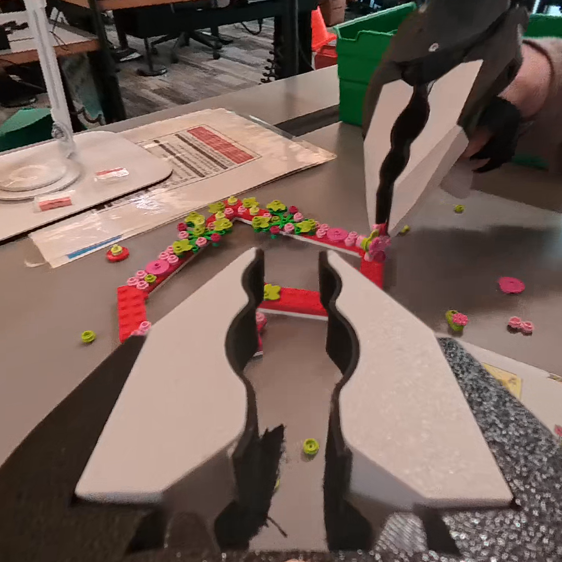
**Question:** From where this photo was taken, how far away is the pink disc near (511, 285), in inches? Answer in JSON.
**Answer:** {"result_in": 11.3}

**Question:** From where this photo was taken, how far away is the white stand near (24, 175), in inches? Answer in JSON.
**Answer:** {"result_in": 15.9}

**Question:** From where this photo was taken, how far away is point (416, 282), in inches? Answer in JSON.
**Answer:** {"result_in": 11.7}

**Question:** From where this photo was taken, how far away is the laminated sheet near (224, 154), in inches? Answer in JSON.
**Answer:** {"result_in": 18.1}

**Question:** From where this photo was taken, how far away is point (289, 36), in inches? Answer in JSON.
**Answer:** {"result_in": 26.5}

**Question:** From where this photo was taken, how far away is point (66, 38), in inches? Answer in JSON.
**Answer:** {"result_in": 57.7}

